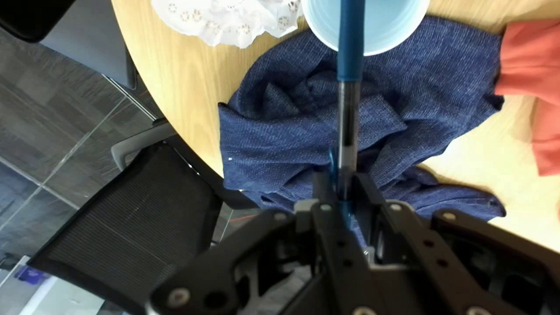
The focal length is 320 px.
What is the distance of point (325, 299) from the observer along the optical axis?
8.4 cm

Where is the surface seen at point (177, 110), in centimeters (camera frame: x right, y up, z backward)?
(-18.2, 8.3, -55.7)

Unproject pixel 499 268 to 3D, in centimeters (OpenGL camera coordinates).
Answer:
(6.9, -3.5, -10.3)

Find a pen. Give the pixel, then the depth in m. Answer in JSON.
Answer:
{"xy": [348, 114], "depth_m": 0.147}

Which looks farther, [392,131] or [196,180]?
[196,180]

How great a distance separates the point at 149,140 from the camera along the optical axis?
810 mm

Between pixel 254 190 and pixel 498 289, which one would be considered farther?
pixel 254 190

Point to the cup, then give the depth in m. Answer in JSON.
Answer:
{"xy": [396, 26], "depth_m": 0.268}

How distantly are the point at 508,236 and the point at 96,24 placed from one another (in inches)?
32.85

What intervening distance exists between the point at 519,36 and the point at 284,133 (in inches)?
11.17

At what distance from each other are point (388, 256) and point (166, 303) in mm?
78

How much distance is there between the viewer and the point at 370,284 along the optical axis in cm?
7.8

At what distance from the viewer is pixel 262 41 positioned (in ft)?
1.396

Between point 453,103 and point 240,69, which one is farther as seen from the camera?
point 240,69

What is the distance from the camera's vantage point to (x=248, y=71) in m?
0.425

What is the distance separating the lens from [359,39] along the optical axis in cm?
14.0

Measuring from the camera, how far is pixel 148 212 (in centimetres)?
95.9

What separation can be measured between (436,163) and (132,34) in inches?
19.71

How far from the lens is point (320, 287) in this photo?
0.289 ft
